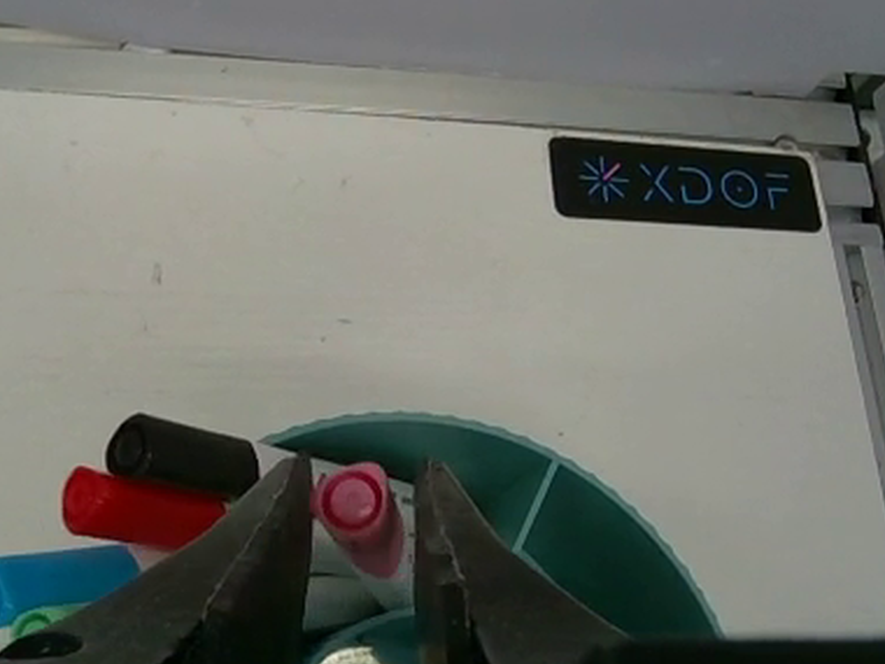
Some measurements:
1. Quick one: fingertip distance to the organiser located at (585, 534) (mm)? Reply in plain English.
That's about 87 mm.
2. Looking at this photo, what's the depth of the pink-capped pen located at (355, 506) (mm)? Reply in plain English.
It's about 133 mm away.
